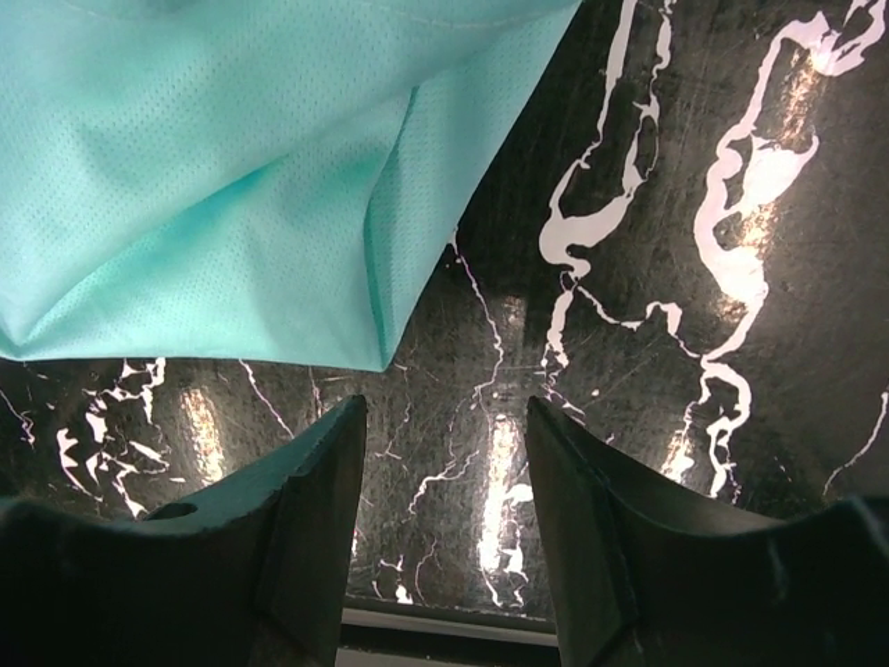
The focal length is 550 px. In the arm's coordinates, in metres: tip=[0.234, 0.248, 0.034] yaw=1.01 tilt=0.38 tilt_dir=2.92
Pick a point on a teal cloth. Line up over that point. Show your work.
Teal cloth: pixel (242, 179)
Going straight down, the gripper lands at: (455, 360)
Gap right in the image ≈ -0.042 m
Gap up in the image ≈ 0.063 m
Image right, in the arm's axes = (cos(yaw), sin(yaw)) = (cos(1.01), sin(1.01)) = (0.532, 0.847)
Image up, in the arm's axes = (-sin(yaw), cos(yaw)) = (-0.847, 0.532)
Move = gap right · image right + gap up · image up = -0.042 · (0.532, 0.847) + 0.063 · (-0.847, 0.532) = (-0.076, -0.002) m
New position = tip + move = (0.234, 0.248) + (-0.076, -0.002) = (0.158, 0.246) m
Length of the move = √((-0.076)² + (-0.002)²) = 0.076 m
Lined up before moving (within 0.02 m)? 0.076 ≥ 0.02, so no
